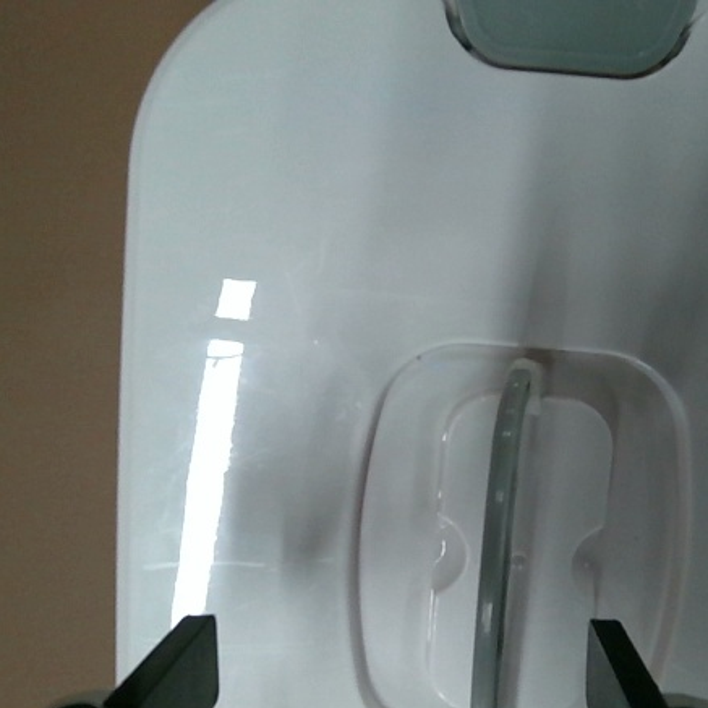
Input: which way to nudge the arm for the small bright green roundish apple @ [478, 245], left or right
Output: Small bright green roundish apple not found
